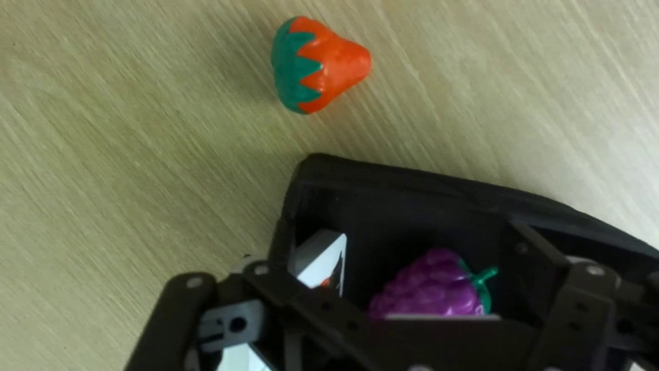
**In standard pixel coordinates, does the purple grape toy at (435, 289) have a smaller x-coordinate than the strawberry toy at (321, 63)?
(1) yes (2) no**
2

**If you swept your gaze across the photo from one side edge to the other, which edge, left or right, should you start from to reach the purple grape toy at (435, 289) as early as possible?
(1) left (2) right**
2

